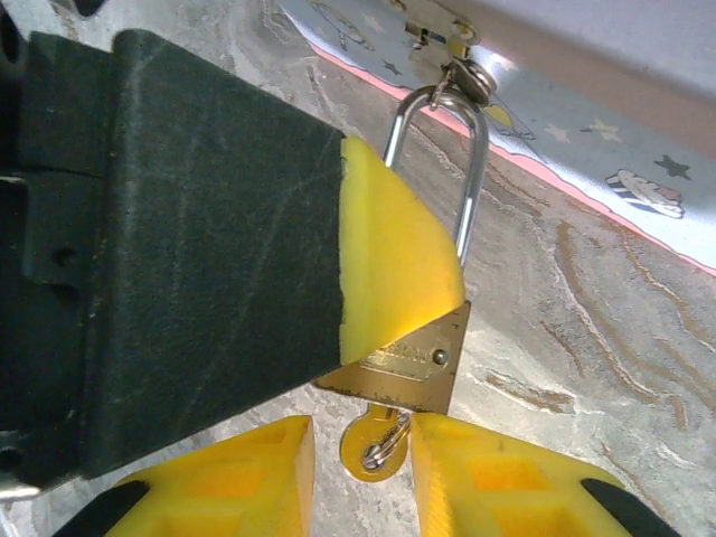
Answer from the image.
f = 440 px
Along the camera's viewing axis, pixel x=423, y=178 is 145 mm out.
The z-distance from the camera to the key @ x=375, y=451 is 100 mm.
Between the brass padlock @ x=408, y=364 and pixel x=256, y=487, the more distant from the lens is the brass padlock @ x=408, y=364.
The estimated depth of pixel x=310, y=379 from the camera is 62 mm.
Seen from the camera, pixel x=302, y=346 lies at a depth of 62 mm.
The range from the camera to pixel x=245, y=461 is 72 mm.
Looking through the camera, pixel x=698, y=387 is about 110 mm away.
